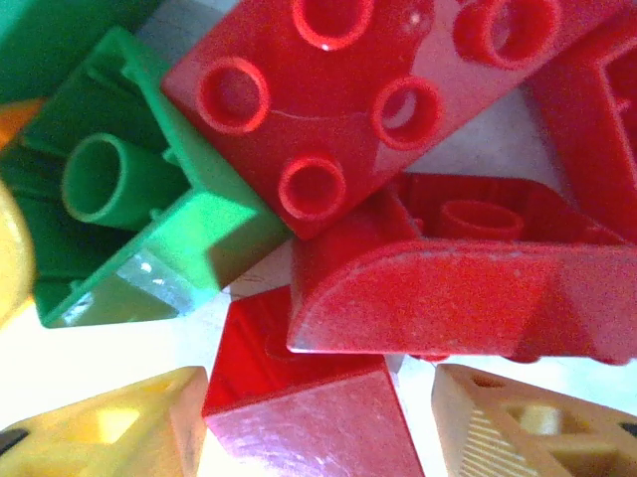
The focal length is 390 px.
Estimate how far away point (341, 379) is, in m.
0.063
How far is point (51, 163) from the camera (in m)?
0.065
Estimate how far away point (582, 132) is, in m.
0.062
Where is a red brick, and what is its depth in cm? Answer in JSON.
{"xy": [300, 393], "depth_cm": 6.4}
